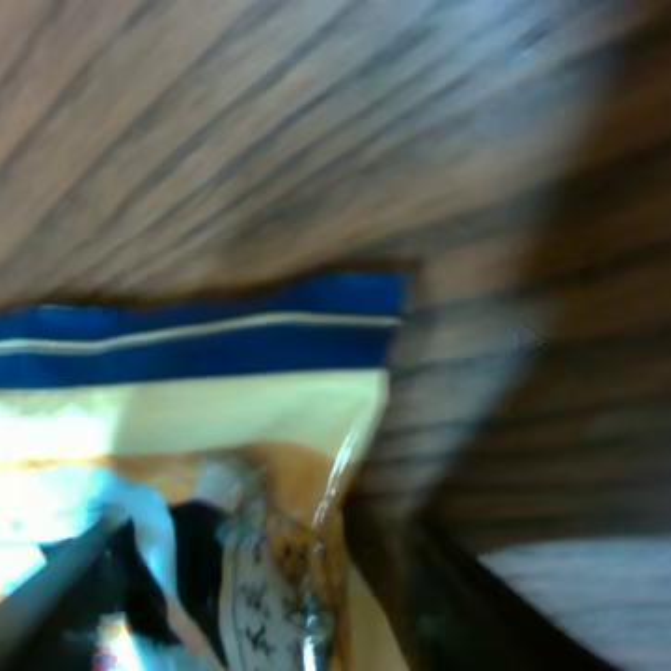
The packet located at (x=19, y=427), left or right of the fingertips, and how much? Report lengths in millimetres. left by 40 millimetres
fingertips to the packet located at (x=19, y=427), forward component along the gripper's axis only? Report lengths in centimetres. 1.1 centimetres
